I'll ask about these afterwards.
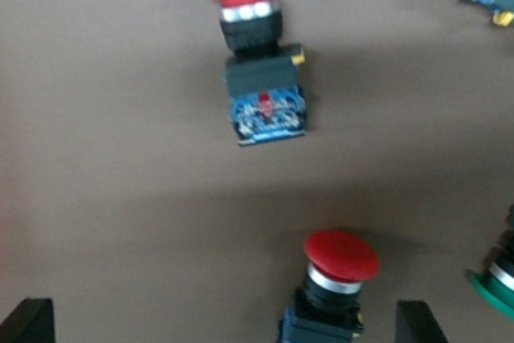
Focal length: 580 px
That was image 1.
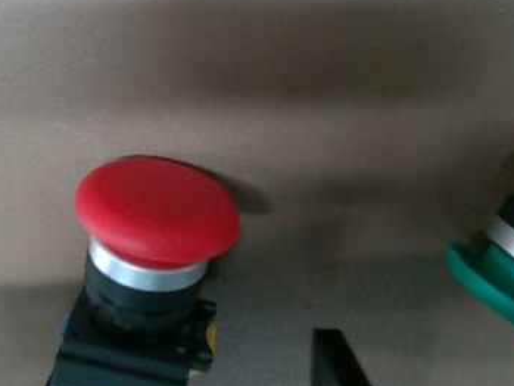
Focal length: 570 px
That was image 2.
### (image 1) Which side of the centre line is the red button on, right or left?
right

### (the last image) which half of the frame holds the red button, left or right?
left

